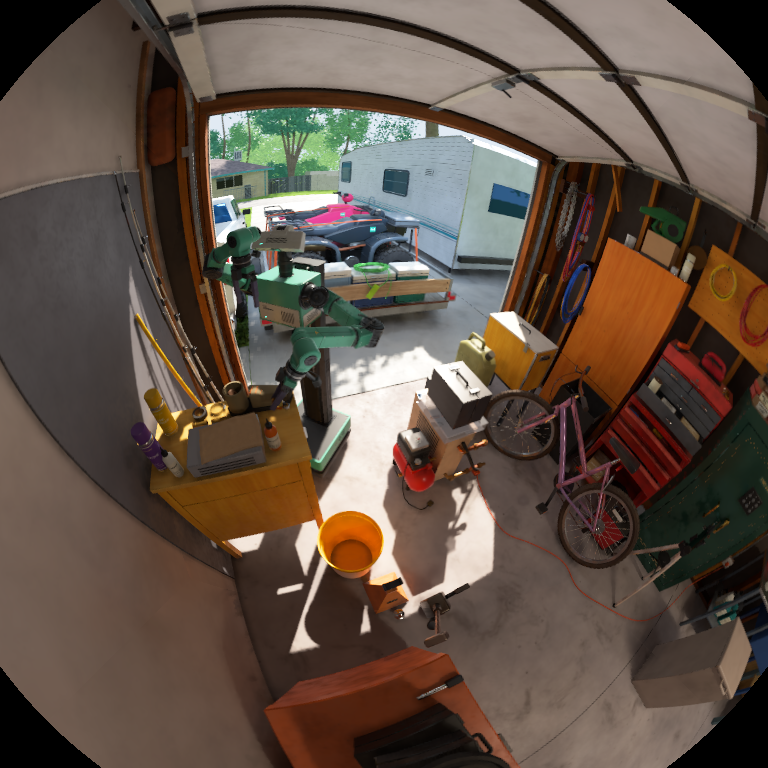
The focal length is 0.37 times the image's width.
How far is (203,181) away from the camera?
1008mm

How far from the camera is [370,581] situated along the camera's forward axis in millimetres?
1327

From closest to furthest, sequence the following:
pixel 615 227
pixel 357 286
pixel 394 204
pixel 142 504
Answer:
pixel 142 504 → pixel 615 227 → pixel 357 286 → pixel 394 204

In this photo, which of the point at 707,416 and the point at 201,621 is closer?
the point at 201,621

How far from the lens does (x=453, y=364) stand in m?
1.614

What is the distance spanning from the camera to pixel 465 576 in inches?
54.61

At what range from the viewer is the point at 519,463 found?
6.659 feet

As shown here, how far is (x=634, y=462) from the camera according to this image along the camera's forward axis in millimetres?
1145

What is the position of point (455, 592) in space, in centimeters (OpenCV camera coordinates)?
(36.7, 106.9, 117.2)

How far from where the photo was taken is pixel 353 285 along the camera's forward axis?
111.05 inches

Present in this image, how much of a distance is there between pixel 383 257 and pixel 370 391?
1.719 m

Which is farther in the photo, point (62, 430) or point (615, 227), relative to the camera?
point (615, 227)

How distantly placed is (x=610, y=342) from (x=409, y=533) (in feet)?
6.565

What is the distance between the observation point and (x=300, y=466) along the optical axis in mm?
948

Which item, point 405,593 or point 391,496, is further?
point 391,496

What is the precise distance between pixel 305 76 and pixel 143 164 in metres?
0.834

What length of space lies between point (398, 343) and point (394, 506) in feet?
6.029

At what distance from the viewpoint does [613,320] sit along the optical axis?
5.364 feet

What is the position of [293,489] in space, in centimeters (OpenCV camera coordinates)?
(-35.5, 41.4, 103.7)

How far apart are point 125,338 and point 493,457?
235.2cm

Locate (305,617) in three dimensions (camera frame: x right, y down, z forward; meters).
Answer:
(-0.421, 1.253, 1.144)

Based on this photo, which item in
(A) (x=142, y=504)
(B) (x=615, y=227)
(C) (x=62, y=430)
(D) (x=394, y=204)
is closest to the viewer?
(C) (x=62, y=430)

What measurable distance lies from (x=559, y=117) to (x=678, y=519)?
100.90 inches
